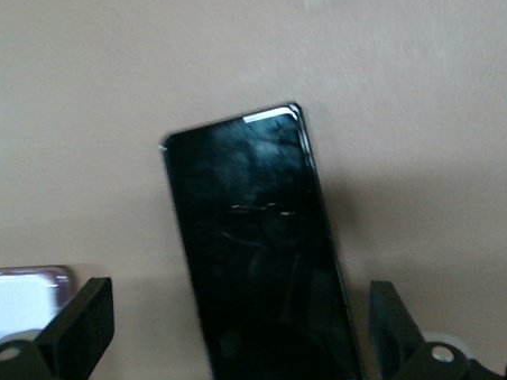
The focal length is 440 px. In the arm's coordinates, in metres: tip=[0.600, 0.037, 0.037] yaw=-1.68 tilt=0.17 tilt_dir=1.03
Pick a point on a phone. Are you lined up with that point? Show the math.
Phone: at (269, 292)
Spot straight below the gripper: (259, 258)
Error right in the picture ≈ 0.004 m
Error up in the picture ≈ -0.016 m
Picture right, in the arm's axes = (cos(yaw), sin(yaw)) = (cos(-1.68), sin(-1.68)) = (-0.109, -0.994)
Picture up, in the arm's axes = (-sin(yaw), cos(yaw)) = (0.994, -0.109)
Move = error right × picture right + error up × picture up = 0.004 × (-0.109, -0.994) + (-0.016) × (0.994, -0.109) = (-0.016, -0.002) m
Goal = tip + move = (0.600, 0.037) + (-0.016, -0.002) = (0.584, 0.035) m
Length of the move = √((-0.016)² + (-0.002)²) = 0.016 m
Lined up (within 0.02 m)? 0.016 < 0.02, so yes
